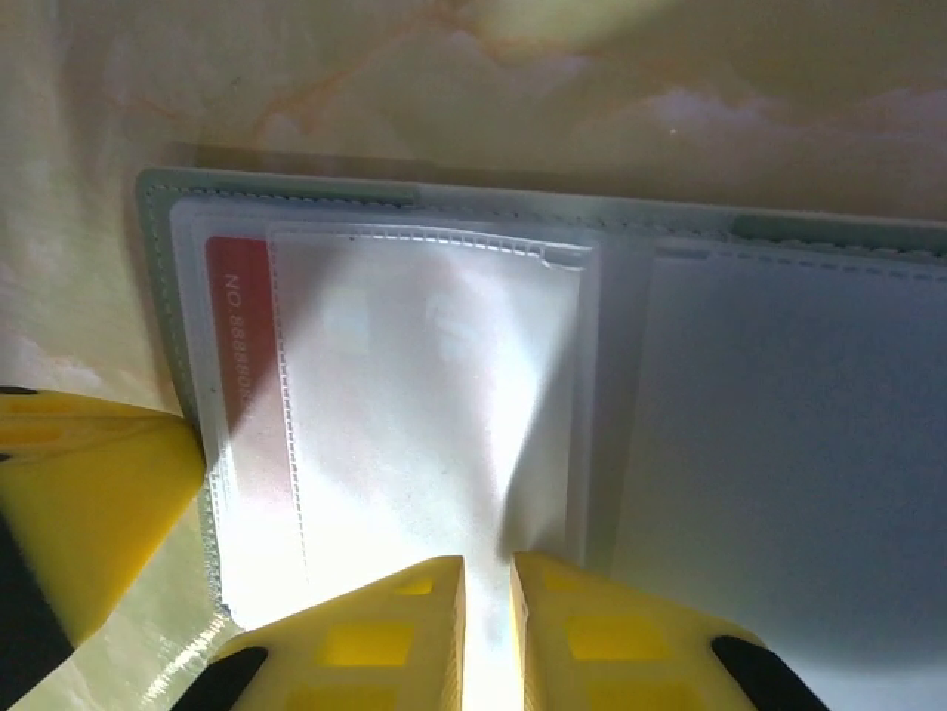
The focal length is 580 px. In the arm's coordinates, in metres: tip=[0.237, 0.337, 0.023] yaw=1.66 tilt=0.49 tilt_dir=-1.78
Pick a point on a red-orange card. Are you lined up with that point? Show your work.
Red-orange card: at (237, 371)
Spot straight below the gripper: (499, 567)
Offset right in the image: about -0.048 m
Offset up in the image: about 0.030 m
Image right, in the arm's axes = (cos(yaw), sin(yaw)) = (cos(1.66), sin(1.66)) = (-0.089, 0.996)
Image up, in the arm's axes = (-sin(yaw), cos(yaw)) = (-0.996, -0.089)
Move = offset right * image right + offset up * image up = -0.048 * (-0.089, 0.996) + 0.030 * (-0.996, -0.089) = (-0.026, -0.050) m
Goal = tip + move = (0.237, 0.337) + (-0.026, -0.050) = (0.211, 0.287) m
Length of the move = sqrt((-0.026)^2 + (-0.050)^2) = 0.056 m
Lined up (within 0.02 m)? 0.056 >= 0.02, so no
